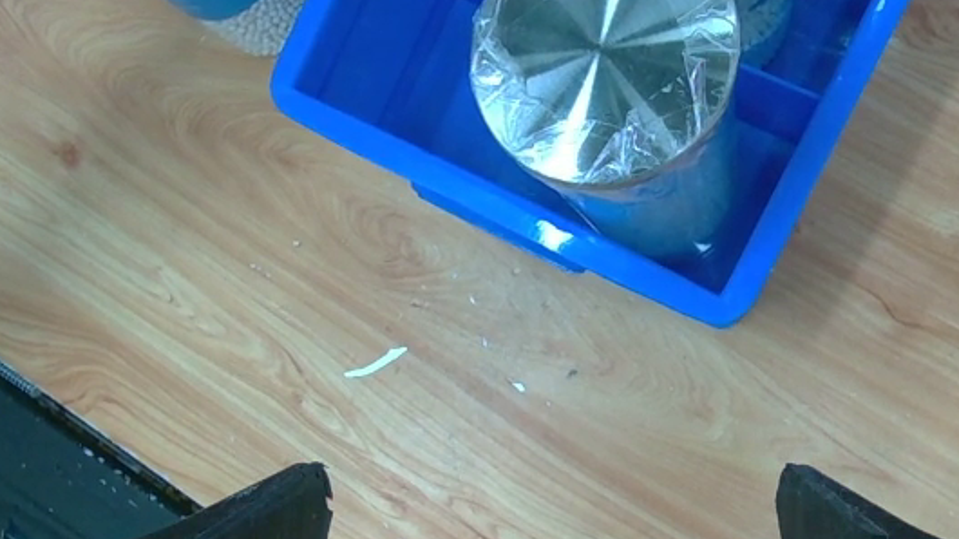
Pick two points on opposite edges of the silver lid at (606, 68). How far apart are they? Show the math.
Actual size ≈ 6.7 cm
Edges: (471, 68), (737, 68)
Size in the image = 737 - 471 = 266 px
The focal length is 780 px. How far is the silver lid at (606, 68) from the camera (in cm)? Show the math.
Depth = focal length * actual size / size in the image = 780 * 6.7 / 266 = 19.6 cm
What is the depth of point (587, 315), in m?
0.355
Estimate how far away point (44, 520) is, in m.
0.406
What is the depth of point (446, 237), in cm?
36.8
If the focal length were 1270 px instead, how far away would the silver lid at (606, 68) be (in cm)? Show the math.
Depth = focal length * actual size / size in the image = 1270 * 6.7 / 266 = 32.0 cm
